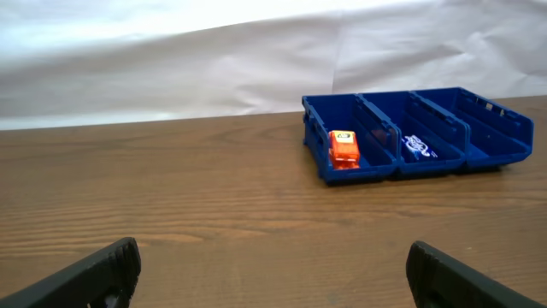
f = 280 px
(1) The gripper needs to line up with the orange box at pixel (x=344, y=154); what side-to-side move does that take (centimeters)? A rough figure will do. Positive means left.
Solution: -9
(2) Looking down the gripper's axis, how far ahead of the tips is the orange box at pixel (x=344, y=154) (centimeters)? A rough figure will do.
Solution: 30
